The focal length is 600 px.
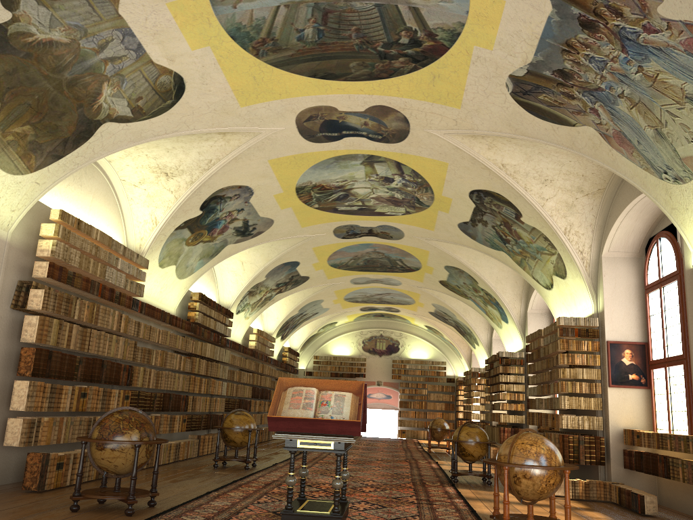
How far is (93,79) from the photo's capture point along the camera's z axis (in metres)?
9.42

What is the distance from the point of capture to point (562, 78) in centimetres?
913

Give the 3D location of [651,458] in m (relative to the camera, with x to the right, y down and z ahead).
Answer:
(5.71, 3.50, 11.24)

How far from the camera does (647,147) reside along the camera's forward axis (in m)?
8.99

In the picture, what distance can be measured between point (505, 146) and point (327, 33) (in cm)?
464

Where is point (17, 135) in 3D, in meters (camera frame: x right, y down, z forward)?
(-5.08, -2.11, 9.28)

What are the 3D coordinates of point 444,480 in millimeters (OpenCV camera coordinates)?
(2375, 5023, 14470)

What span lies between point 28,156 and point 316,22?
5.11m

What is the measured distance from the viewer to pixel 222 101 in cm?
1134

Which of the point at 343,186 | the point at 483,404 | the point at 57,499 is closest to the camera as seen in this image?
the point at 57,499

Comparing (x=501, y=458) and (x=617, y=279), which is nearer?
(x=501, y=458)

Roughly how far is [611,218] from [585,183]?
101cm

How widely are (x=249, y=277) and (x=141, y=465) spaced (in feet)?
44.3

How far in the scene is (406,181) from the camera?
51.0ft

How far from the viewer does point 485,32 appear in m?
8.96

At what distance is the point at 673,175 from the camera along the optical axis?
8877 millimetres

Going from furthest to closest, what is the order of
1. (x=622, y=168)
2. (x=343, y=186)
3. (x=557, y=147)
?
(x=343, y=186) → (x=557, y=147) → (x=622, y=168)

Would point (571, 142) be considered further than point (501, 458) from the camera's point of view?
Yes

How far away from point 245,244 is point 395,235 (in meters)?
5.16

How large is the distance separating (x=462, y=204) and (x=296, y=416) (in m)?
9.51

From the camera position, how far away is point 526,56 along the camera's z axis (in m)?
9.09

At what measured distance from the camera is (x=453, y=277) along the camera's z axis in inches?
917

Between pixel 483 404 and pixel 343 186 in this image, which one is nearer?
pixel 343 186
